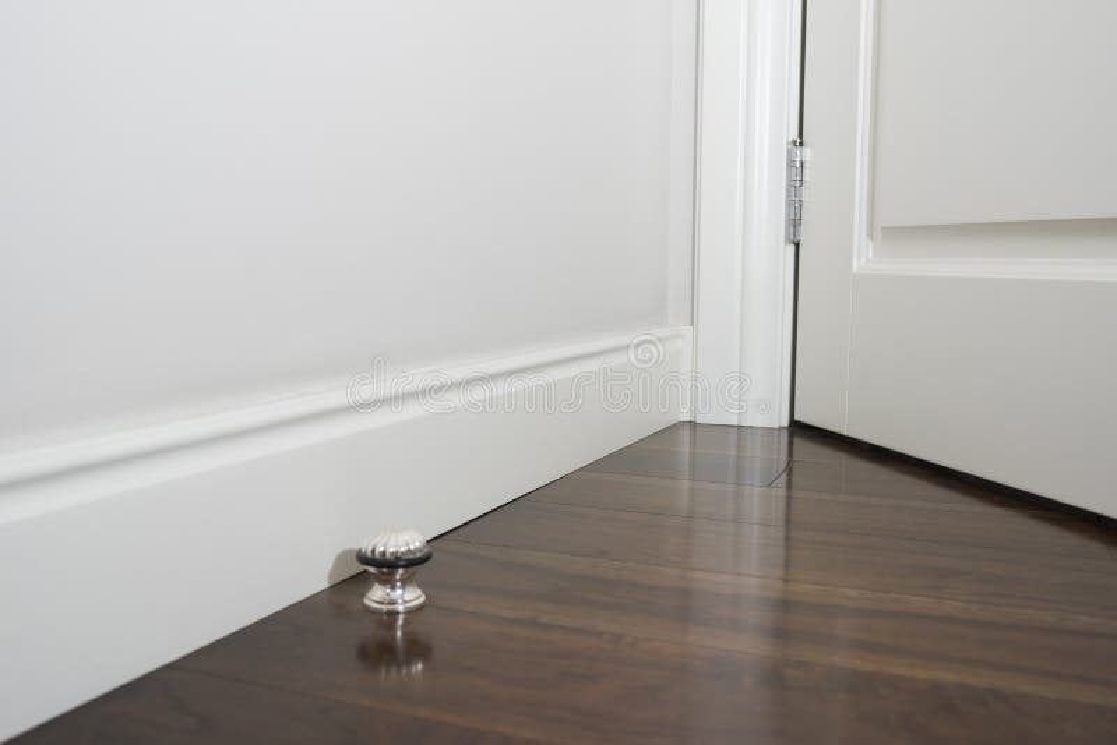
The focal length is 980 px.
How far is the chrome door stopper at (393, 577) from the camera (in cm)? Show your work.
Opposite edges: (397, 531), (398, 613)
Real size ≈ 5.7 cm
Apparent size = √((398 - 397)² + (613 - 531)²) = 82 px
Distance = focal length × real size / apparent size = 980 × 5.7 / 82 = 68.1 cm
